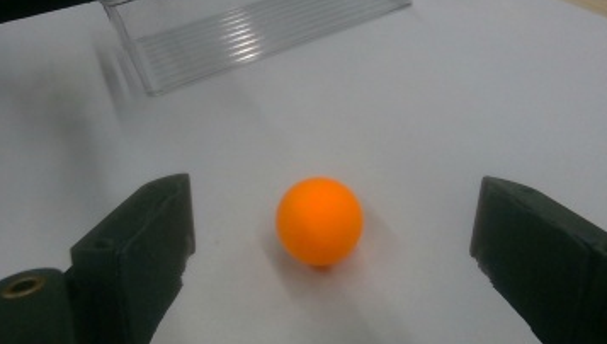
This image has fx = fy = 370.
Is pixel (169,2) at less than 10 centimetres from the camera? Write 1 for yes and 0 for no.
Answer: 0
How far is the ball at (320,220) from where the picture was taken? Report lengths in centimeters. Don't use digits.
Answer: sixteen centimetres
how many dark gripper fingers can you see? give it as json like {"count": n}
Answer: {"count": 2}
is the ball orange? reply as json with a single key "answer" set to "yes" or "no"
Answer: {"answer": "yes"}
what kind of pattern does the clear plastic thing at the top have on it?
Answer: it has a row of parallel lines or ridges running along it.
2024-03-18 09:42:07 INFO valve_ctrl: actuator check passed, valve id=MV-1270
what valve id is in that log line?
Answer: mv-1270, written as MV-1270
